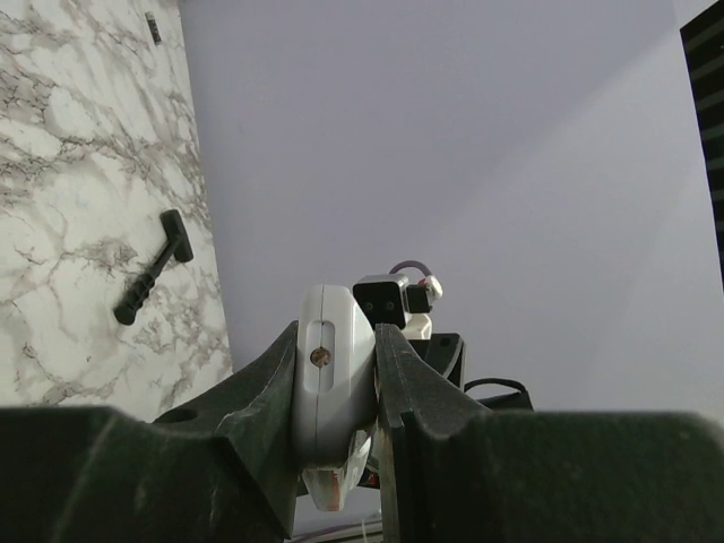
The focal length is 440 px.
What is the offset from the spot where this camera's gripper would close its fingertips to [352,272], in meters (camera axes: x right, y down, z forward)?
(-0.017, -0.028, 0.685)

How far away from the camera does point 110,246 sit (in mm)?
443

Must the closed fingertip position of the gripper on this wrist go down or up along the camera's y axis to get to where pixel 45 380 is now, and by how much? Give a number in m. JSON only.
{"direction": "down", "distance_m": 0.058}

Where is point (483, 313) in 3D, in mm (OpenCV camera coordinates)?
(225, 70, 839)

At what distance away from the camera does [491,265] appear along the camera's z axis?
84.0 cm

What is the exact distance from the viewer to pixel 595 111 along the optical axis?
84.6cm

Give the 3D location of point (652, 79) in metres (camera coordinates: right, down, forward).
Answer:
(0.556, -0.382, 0.848)

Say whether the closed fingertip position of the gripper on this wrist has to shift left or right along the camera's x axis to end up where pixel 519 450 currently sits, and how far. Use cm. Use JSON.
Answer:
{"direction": "right", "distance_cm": 1.8}

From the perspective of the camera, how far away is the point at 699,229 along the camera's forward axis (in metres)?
0.845

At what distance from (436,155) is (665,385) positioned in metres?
0.627

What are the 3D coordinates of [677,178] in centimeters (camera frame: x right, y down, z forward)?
(60.2, -19.0, 84.5)

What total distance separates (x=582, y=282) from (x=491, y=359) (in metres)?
0.228

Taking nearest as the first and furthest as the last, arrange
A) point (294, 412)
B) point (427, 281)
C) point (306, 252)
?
point (294, 412) → point (427, 281) → point (306, 252)

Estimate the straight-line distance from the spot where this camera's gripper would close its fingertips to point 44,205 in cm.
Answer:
33.3

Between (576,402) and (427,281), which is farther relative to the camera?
(576,402)

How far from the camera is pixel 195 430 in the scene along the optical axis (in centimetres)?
6.4

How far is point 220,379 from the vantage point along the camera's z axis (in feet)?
2.343

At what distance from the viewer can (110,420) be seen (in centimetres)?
3.7

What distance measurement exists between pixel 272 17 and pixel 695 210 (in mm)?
897

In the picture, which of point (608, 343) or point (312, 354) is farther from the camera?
point (608, 343)

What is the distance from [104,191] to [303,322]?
427 mm

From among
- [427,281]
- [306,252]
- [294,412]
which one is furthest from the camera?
[306,252]

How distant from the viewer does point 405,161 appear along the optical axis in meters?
0.841

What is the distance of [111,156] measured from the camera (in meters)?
0.474

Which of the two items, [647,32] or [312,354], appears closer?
[312,354]

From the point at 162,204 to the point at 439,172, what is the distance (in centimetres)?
49.3

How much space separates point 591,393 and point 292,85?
2.693 ft
